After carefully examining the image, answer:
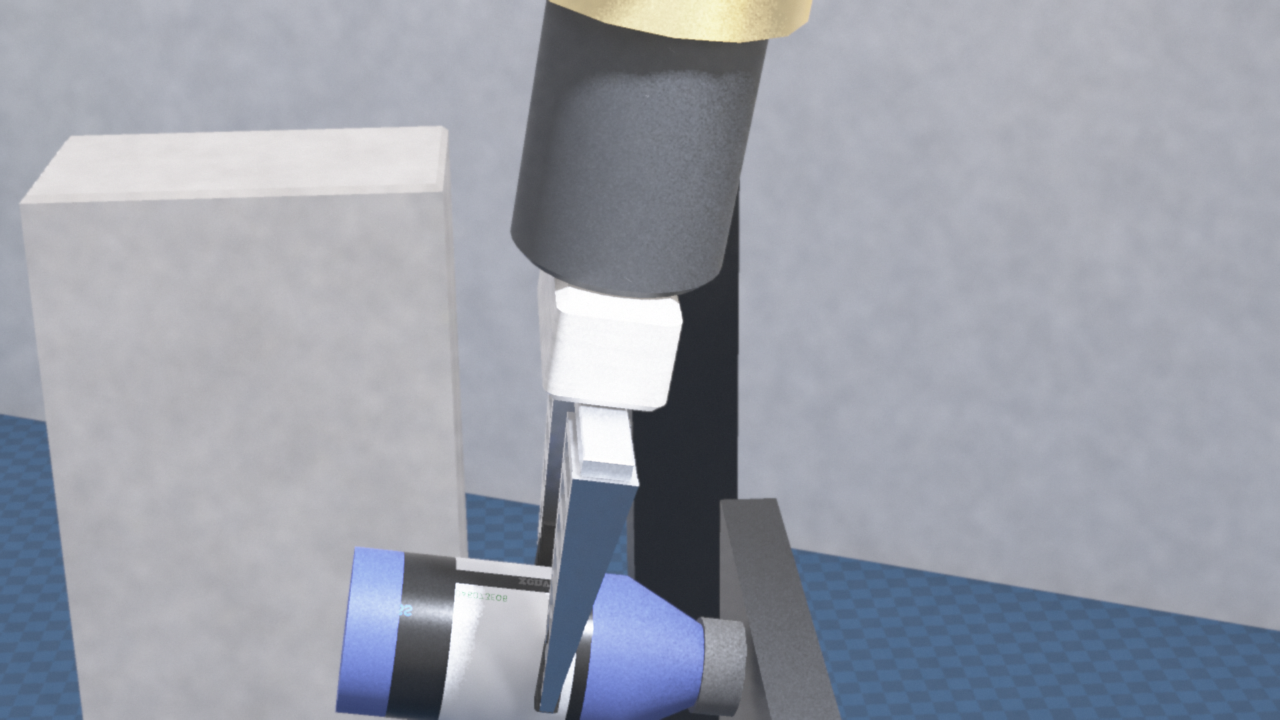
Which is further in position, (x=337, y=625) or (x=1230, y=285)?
(x=1230, y=285)

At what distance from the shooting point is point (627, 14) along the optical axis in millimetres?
517

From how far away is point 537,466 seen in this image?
2860 millimetres

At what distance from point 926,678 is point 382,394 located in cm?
129.8

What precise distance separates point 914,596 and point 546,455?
2011mm

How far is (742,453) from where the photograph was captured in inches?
107.39

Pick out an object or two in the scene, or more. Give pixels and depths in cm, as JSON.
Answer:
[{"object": "bottle", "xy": [494, 643], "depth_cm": 62.0}]

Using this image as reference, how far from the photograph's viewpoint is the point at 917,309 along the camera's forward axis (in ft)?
8.406

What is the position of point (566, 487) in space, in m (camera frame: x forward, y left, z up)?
(0.567, 0.020, -0.035)

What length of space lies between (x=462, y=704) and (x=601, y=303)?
5.64 inches

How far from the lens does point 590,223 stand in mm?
552

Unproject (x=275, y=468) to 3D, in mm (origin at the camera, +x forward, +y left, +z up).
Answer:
(1290, 227, -67)

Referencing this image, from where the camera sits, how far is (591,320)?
21.91 inches

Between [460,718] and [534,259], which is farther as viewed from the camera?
[460,718]

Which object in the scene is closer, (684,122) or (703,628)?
(684,122)

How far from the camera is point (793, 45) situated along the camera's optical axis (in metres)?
2.508

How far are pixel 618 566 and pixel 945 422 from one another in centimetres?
46.5

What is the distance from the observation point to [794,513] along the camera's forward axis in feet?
8.950
